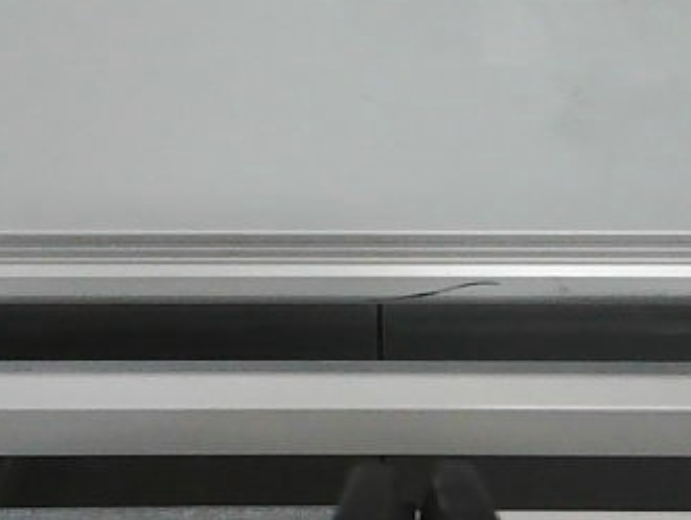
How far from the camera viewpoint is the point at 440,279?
0.253 m

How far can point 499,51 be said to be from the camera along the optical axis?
22.4cm

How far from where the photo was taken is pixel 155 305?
267 mm

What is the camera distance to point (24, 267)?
26.4 cm

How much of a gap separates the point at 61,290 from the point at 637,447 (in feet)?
0.510

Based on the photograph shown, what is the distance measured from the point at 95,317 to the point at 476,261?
0.099 metres

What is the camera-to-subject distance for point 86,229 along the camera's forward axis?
26.0 centimetres

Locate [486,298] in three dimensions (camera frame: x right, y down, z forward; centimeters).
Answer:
(3.5, 1.0, 25.6)

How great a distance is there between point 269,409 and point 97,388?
44mm

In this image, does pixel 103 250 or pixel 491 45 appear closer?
pixel 491 45

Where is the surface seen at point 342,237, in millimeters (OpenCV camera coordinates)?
(-1, -5, 253)

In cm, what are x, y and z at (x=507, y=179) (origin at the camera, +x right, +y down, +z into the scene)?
(3.9, -1.9, 24.3)

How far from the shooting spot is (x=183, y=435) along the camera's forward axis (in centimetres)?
26.9

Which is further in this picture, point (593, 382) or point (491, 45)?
point (593, 382)

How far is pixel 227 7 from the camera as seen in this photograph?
22.7 cm

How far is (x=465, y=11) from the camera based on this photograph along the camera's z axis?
220 millimetres

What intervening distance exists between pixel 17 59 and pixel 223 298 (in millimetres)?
74

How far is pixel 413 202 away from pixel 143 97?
67mm

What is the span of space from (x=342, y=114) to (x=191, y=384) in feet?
0.268

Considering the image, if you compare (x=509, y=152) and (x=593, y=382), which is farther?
(x=593, y=382)

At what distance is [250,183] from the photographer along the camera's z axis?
249mm
